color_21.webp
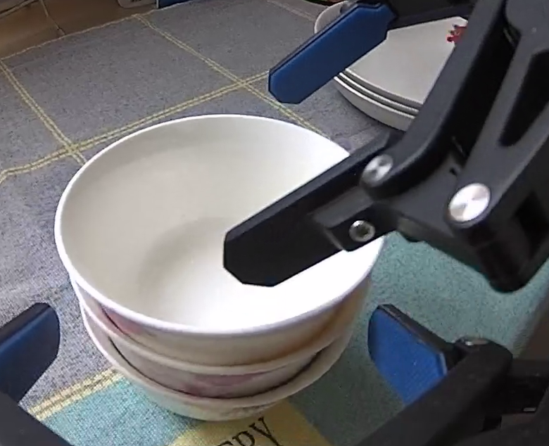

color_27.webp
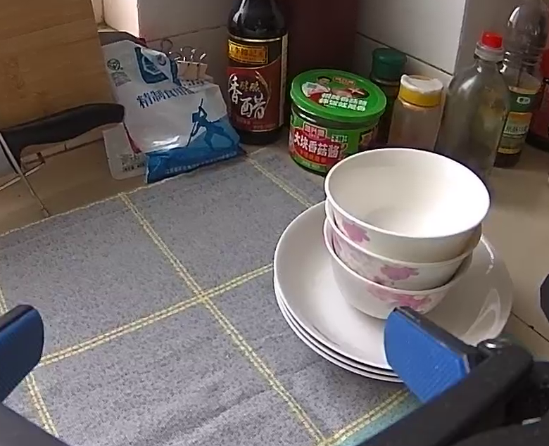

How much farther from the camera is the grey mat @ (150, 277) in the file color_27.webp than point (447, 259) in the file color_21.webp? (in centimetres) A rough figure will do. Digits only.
13
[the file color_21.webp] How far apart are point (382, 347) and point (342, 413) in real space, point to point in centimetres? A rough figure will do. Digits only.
11
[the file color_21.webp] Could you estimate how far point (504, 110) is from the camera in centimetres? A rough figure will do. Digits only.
8
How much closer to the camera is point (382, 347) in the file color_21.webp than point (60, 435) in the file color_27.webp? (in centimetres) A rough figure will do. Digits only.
17
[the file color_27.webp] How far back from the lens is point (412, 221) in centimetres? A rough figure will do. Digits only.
38
